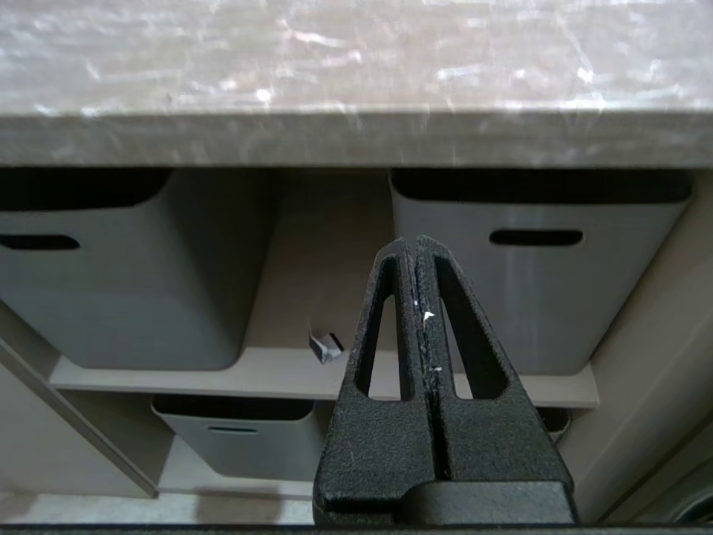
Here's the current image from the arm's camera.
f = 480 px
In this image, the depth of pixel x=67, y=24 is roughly 14.9 inches.
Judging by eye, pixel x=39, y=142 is 11.7 inches from the camera.
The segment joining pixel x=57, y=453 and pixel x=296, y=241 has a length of 20.6 inches.
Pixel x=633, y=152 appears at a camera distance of 10.6 inches.
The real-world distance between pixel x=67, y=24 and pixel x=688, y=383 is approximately 24.2 inches.
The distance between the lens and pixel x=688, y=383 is 17.3 inches.
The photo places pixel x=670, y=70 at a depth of 10.8 inches.
